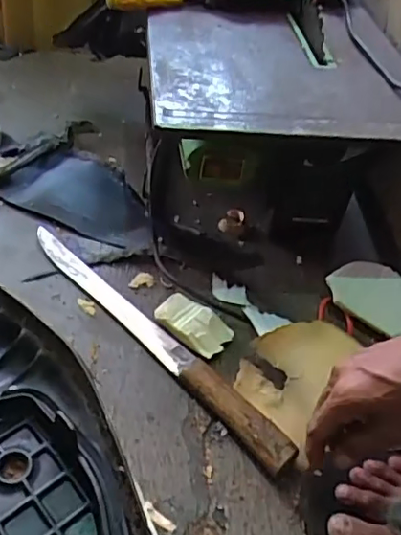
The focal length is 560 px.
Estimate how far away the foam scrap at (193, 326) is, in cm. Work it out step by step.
Endpoints: (164, 300), (224, 348)
True size ≈ 9.1 cm
Apparent size = √((224 − 164)² + (348 − 300)²) = 77 px
Depth = focal length × true size ÷ apparent size = 560 × 9.1 ÷ 77 = 66.2 cm
